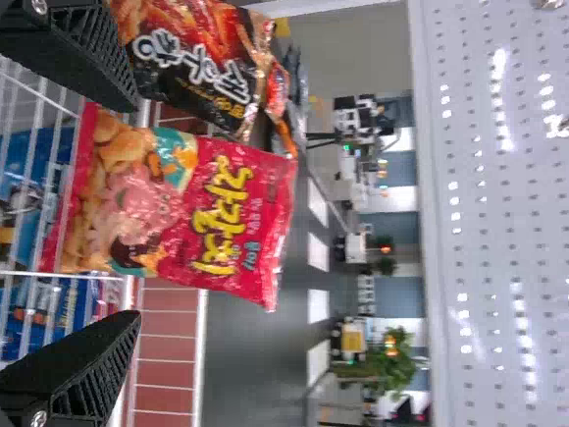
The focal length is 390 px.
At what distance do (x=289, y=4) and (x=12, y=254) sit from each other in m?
0.43

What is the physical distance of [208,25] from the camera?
42.6cm

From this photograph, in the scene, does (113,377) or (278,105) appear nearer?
(113,377)

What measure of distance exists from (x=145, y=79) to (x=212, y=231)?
175mm

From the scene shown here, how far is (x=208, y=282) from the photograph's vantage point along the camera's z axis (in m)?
0.39

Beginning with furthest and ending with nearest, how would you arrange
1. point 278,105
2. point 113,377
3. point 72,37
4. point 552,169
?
point 278,105 > point 552,169 > point 113,377 > point 72,37

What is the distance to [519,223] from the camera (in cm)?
36.6

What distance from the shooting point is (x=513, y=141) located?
1.250 ft

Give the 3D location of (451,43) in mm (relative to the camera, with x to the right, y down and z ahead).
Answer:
(185, -188, 417)

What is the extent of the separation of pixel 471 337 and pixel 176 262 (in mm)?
290

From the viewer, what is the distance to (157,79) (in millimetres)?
408

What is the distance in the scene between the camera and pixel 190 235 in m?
0.39

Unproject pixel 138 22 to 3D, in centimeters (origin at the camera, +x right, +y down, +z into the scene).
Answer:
(-15.0, -19.7, 39.7)

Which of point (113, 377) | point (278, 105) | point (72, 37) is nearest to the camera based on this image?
point (72, 37)

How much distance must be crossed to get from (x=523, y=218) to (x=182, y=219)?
0.33 metres

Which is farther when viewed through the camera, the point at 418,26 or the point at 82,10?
the point at 418,26

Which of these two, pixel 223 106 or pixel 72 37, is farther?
pixel 223 106

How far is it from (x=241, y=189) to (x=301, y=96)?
141.9cm

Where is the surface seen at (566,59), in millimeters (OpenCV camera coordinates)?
(289, -159, 383)

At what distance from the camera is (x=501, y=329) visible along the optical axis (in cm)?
35.1

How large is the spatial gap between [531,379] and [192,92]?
0.43m

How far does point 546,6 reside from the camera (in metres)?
0.40

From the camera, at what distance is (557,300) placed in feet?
1.13
